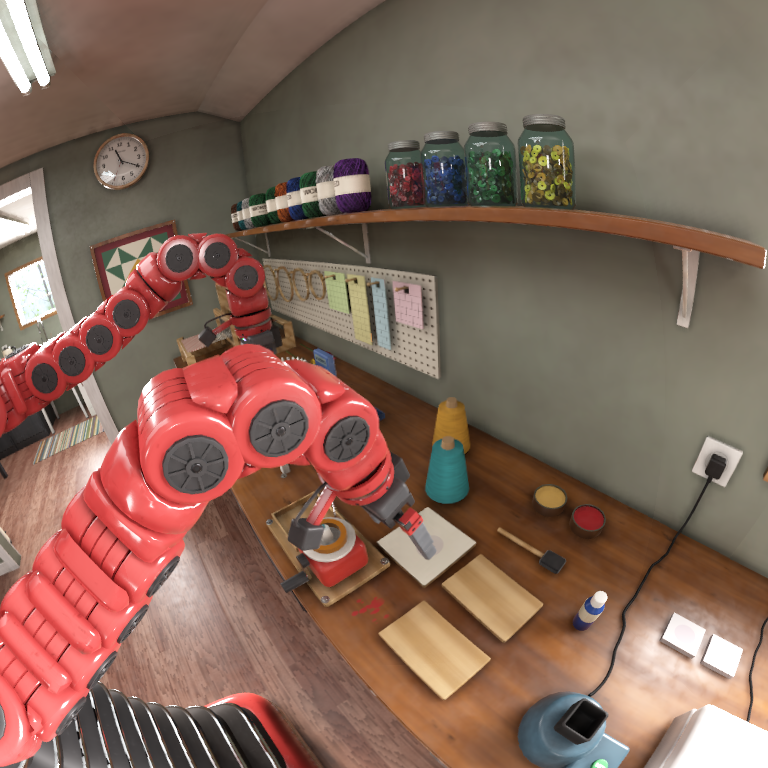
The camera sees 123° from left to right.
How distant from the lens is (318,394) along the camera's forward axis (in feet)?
0.775

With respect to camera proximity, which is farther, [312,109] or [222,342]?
[222,342]

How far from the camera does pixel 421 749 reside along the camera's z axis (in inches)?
29.71

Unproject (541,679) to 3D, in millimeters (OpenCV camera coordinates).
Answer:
(241, 451, 377)

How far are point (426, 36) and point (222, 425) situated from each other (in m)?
0.951

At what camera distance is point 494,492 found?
75.8 cm

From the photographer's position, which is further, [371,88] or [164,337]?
[164,337]

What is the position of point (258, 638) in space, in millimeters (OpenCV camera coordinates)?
(-533, 1080, 1186)

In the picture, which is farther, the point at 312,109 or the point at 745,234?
the point at 312,109

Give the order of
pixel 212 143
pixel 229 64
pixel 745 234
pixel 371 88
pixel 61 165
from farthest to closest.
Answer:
1. pixel 212 143
2. pixel 61 165
3. pixel 229 64
4. pixel 371 88
5. pixel 745 234

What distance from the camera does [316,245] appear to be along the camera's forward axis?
4.349 ft

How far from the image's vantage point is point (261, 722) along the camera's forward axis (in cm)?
70.8

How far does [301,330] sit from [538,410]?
1.277m

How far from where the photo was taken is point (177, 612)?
1.261 m

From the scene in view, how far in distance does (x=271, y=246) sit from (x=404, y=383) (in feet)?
3.550

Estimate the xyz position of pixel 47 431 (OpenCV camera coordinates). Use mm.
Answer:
(-3787, 535, 2737)

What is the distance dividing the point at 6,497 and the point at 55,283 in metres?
2.487

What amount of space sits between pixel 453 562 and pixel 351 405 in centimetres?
49.7

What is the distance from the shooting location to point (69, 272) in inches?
48.91

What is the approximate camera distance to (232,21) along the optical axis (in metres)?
0.630

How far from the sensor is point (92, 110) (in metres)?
0.826

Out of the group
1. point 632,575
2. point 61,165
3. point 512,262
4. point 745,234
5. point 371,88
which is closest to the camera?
point 745,234

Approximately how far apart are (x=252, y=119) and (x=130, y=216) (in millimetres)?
792
